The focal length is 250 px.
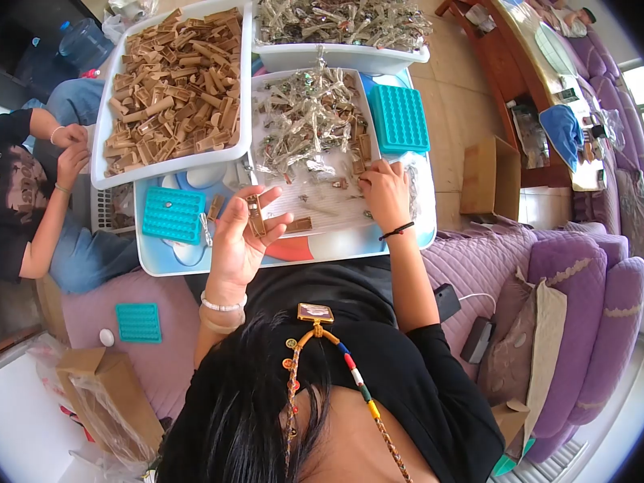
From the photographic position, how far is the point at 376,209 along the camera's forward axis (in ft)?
1.179

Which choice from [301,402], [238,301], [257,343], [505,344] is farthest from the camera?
[505,344]

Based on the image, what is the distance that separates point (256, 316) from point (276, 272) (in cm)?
15.9

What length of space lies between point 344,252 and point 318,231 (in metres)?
0.060

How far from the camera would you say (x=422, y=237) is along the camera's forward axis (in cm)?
44.1

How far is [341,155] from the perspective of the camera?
0.420m

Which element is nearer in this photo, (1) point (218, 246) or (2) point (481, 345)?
(1) point (218, 246)

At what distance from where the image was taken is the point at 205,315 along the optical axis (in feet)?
0.957

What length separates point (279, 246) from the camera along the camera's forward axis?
0.418 m

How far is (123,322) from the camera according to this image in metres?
0.431

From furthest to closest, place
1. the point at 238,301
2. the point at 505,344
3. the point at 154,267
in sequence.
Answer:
the point at 505,344, the point at 154,267, the point at 238,301

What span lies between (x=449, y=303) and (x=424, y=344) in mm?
252

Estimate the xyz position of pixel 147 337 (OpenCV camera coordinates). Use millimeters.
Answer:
(-407, 224, 442)

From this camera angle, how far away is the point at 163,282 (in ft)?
1.605

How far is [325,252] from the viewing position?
1.422ft

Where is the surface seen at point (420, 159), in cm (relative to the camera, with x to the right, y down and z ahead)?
(19.5, -16.2, 44.4)

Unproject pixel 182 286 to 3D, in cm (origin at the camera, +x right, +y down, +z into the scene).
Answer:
(-32.0, 10.3, 49.9)

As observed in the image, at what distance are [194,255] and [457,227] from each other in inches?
42.80

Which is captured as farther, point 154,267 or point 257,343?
point 154,267

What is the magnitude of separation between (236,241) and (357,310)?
21.7 centimetres

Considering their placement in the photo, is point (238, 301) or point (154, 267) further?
point (154, 267)

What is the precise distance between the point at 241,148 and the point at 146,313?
0.446 metres

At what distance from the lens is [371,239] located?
17.23 inches
